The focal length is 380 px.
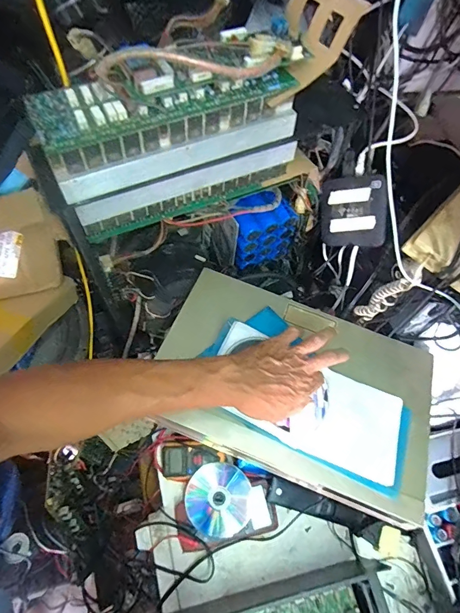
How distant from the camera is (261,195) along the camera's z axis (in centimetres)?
63.5

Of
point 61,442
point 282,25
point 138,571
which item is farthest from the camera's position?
point 138,571

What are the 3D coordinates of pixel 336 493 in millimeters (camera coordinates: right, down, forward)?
(143, 252, 517)

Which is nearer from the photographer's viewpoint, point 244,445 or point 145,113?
point 145,113

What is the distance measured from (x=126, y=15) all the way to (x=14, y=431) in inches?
29.54

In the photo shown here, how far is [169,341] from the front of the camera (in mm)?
590

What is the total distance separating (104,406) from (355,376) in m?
0.379

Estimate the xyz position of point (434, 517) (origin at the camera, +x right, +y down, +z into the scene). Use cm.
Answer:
(34.1, 35.1, 64.1)

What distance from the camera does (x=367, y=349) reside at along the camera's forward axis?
616mm

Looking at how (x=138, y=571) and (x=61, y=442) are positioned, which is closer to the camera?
(x=61, y=442)

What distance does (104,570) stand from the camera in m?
0.987

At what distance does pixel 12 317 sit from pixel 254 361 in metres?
0.360

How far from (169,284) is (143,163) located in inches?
11.06

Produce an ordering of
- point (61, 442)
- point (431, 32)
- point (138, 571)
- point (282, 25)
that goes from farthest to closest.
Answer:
point (138, 571) → point (431, 32) → point (282, 25) → point (61, 442)

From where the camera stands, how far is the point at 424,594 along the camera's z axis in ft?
2.140

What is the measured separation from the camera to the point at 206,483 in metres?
0.679

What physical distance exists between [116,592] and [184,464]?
56.9 cm

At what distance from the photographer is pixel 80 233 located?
514 millimetres

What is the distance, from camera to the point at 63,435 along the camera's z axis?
36.0cm

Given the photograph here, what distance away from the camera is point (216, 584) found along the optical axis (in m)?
0.638

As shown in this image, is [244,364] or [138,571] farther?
[138,571]

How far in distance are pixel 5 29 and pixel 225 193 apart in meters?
0.378

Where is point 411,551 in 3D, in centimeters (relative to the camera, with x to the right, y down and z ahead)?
(32.1, 43.3, 67.9)
